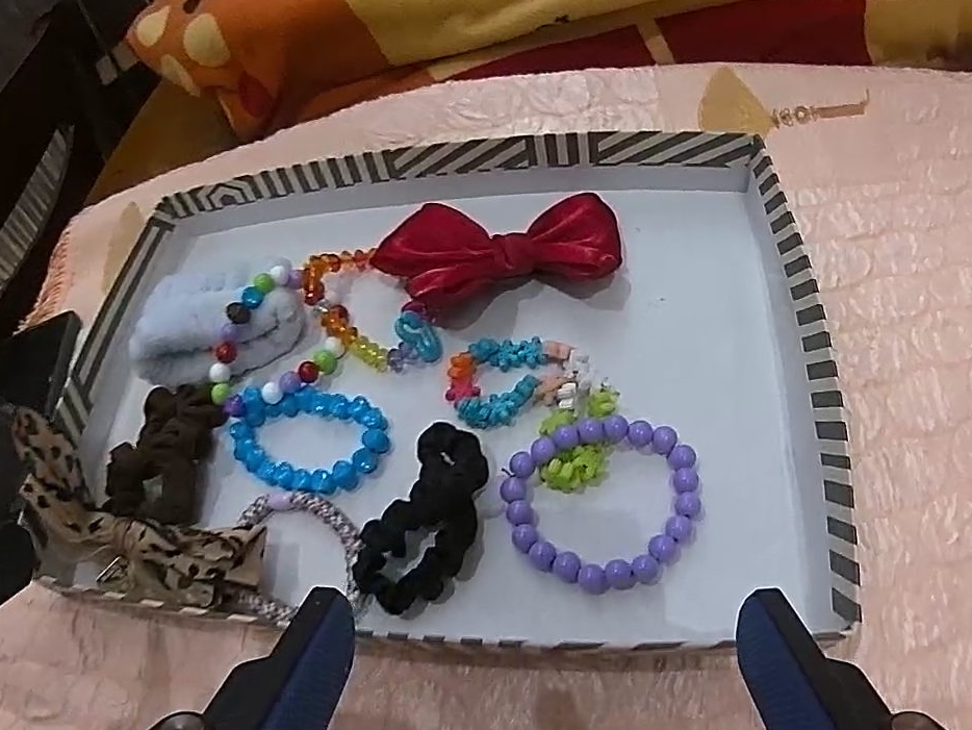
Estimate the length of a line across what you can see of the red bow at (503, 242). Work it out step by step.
Actual span ≈ 10.7 cm
Endpoints: (383, 270), (615, 217)
Apparent span = √((615 - 383)² + (270 - 217)²) = 238 px
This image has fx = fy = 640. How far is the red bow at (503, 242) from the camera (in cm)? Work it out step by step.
Depth = focal length · actual span / apparent span = 640 · 10.7 / 238 = 28.8 cm
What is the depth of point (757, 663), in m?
0.102
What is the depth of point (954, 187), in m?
0.288
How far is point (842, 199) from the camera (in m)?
0.291
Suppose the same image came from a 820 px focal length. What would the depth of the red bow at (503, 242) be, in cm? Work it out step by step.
Depth = focal length · actual span / apparent span = 820 · 10.7 / 238 = 36.9 cm
